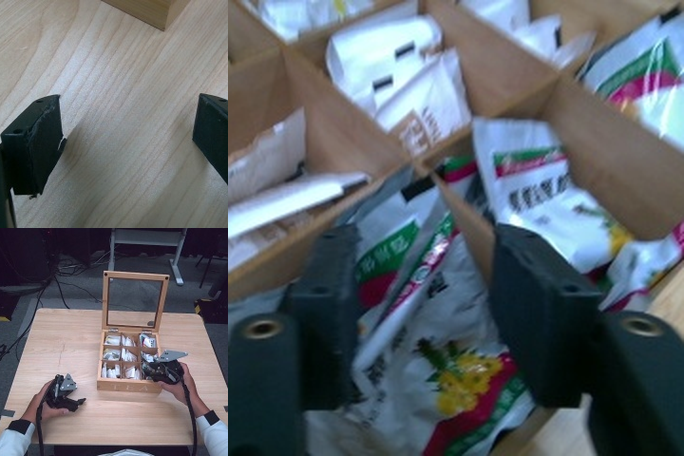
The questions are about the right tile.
Input: Distance of the colourful printed sachet at column 435, row 361 relative to the divider at column 468, row 229?
Output: 1.4 inches
Input: Say the depth of the divider at column 468, row 229.
Output: 4.4 inches
Input: Need the camera-distance difference: the spot at column 253, row 33 minus the spot at column 430, row 226.
Output: 1.4 inches
